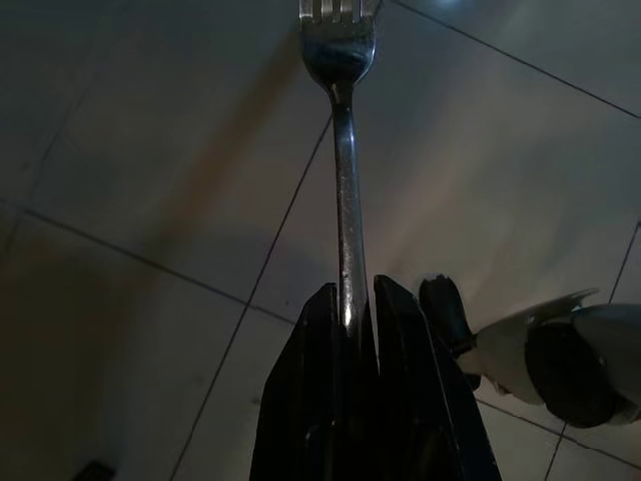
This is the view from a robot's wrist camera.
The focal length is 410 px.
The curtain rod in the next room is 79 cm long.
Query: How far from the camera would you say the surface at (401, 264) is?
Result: About 637 millimeters.
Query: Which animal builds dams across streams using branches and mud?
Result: Beavers build dams across streams using branches and mud.
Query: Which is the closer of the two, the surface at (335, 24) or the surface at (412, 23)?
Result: The surface at (335, 24).
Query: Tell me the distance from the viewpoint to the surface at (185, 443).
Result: About 623 millimeters.
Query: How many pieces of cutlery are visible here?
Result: Just one
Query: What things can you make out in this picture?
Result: I can see a metal fork, dark gripper jaws, a tiled floor, and a pale object with dark parts on the right.
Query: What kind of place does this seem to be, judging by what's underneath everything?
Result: It looks like a dimly lit spot above a floor of large, pale tiles with dark seams.
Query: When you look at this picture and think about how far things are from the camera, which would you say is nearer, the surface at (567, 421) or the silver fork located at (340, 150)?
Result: The silver fork located at (340, 150).
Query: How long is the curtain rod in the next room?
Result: 79 cm
